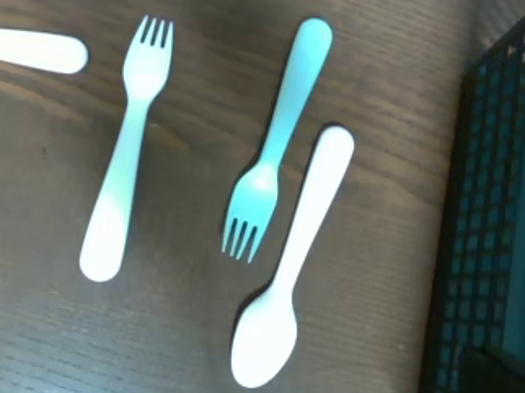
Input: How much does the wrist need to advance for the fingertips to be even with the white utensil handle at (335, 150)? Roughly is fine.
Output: 226 mm
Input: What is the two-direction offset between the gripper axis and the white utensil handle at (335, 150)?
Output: right by 78 mm; down by 50 mm
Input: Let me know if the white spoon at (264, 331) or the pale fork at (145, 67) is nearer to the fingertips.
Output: the white spoon
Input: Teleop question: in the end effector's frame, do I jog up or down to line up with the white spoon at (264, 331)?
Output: down
